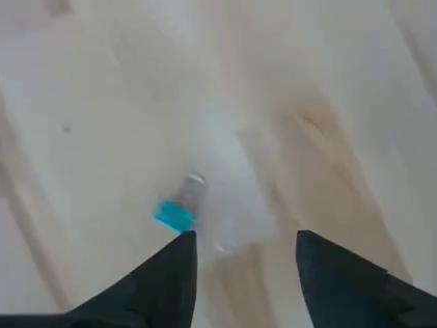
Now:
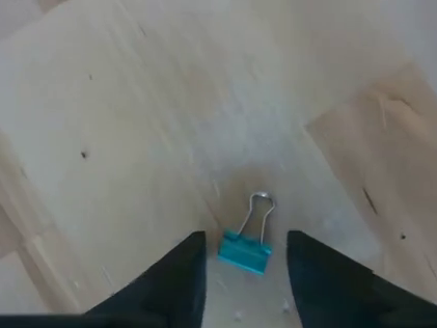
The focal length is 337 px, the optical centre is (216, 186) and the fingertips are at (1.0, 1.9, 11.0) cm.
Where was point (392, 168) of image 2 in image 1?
[297, 173]
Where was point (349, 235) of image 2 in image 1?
[255, 214]
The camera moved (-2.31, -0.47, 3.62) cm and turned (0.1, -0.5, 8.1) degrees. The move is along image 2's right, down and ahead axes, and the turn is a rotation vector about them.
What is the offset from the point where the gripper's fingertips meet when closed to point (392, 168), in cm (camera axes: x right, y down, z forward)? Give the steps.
In image 1: (297, 173)
Lens distortion: small
Without the rotation = (297, 173) rotated by (-0.1, 0.5, -8.1) degrees = (297, 162)
Parallax in x = 297 - 392 = -95 px
Pixels from centre = 297 - 216 = 81 px
Depth = (focal length * move right - pixels from centre * move ahead) / parallax = (337 * (-2.31) - 81 * 3.62) / (-95) = (-778.47 - 293.22) / (-95) = -1071.69 / (-95) = 11.3 cm
Right of the camera = (x - centre x) * depth / focal length = (392 - 216) * 11.3 / 337 = 5.9 cm
Down from the camera = (y - centre y) * depth / focal length = (168 - 186) * 11.3 / 337 = -0.6 cm
Offset = (right, down, depth) - fingertips = (5.9, -0.6, 11.3) - (1.0, 1.9, 11.0) = (4.9, -2.5, 0.3) cm
Is that point where the fingertips would close? no
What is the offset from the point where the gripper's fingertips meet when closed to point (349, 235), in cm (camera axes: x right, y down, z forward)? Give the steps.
In image 1: (255, 214)
Lens distortion: small
Without the rotation = (255, 214) rotated by (-0.1, 0.5, -8.1) degrees = (262, 209)
Parallax in x = 262 - 349 = -87 px
Pixels from centre = 262 - 216 = 46 px
Depth = (focal length * move right - pixels from centre * move ahead) / parallax = (337 * (-2.31) - 46 * 3.62) / (-87) = (-778.47 - 166.52) / (-87) = -944.99 / (-87) = 10.9 cm
Right of the camera = (x - centre x) * depth / focal length = (349 - 216) * 10.9 / 337 = 4.3 cm
Down from the camera = (y - centre y) * depth / focal length = (235 - 186) * 10.9 / 337 = 1.6 cm
Offset = (right, down, depth) - fingertips = (4.3, 1.6, 10.9) - (1.0, 1.9, 11.0) = (3.3, -0.3, -0.1) cm
Is that point where the fingertips would close? maybe
